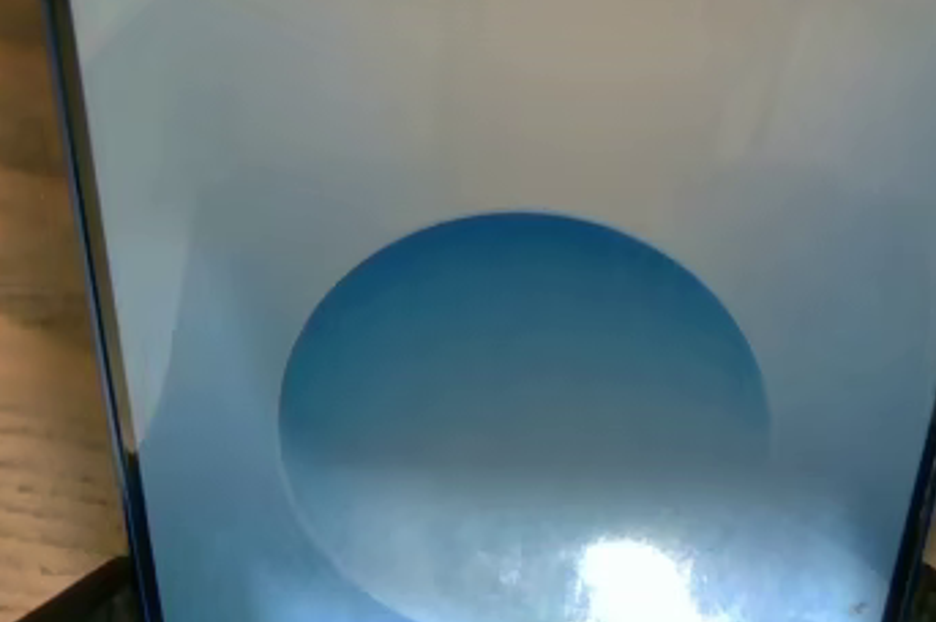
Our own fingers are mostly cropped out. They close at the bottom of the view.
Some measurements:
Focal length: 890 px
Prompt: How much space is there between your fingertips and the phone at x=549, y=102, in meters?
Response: 0.056

